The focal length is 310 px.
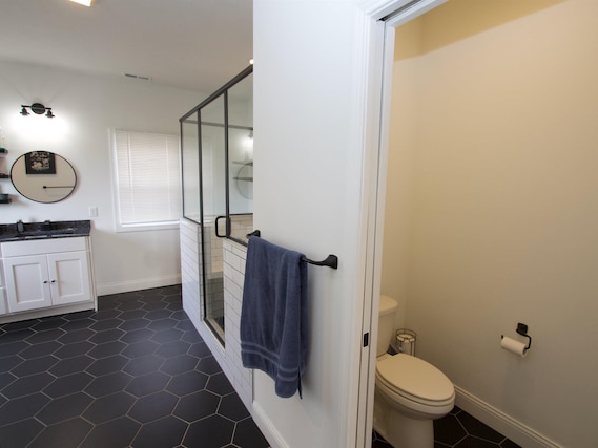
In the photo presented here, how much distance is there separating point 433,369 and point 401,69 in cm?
181

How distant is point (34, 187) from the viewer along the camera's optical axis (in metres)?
3.40

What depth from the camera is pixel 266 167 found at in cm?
154

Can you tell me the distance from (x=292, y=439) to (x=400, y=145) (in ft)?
5.88

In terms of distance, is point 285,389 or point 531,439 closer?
point 285,389

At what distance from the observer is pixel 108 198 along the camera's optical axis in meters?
3.76

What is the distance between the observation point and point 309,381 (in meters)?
1.33

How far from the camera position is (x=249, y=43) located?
2.58 meters

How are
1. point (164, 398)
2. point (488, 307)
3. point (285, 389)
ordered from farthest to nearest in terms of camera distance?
point (164, 398), point (488, 307), point (285, 389)

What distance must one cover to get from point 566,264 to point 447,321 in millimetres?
780

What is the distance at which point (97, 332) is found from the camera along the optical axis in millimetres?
2987

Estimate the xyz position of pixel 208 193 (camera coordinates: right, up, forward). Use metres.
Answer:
(-0.78, 0.26, 2.69)

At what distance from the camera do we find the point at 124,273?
3942 mm

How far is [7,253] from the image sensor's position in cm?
300

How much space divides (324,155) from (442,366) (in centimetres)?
175

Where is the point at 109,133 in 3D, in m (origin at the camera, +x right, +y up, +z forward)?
(-2.19, 1.05, 3.67)

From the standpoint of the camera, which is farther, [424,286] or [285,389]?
[424,286]

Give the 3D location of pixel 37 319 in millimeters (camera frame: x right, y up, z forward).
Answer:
(-2684, -984, 3277)

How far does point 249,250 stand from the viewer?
1472mm

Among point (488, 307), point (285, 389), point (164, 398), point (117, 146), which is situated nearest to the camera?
point (285, 389)

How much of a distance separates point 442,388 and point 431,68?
6.15ft

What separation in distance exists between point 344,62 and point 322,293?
33.0 inches

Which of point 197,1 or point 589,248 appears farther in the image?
point 197,1
